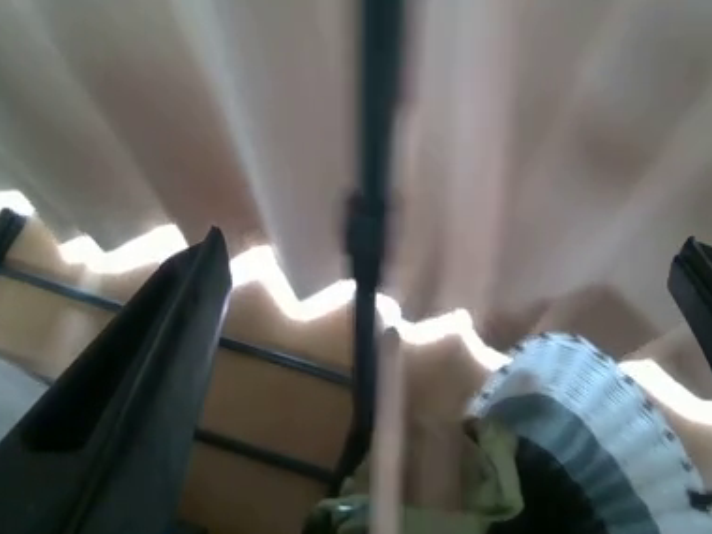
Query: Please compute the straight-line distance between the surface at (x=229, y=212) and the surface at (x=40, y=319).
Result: 40.0 centimeters
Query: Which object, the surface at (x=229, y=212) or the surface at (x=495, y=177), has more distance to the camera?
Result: the surface at (x=229, y=212)
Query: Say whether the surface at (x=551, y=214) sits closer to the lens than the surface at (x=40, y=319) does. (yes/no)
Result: yes
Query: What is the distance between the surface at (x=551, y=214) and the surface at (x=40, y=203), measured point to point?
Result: 77.6 centimeters
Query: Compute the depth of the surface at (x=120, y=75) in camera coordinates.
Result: 62.2 centimeters
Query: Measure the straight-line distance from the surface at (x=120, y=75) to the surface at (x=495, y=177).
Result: 39.2 centimeters
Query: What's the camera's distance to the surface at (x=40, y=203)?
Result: 99.0 centimeters
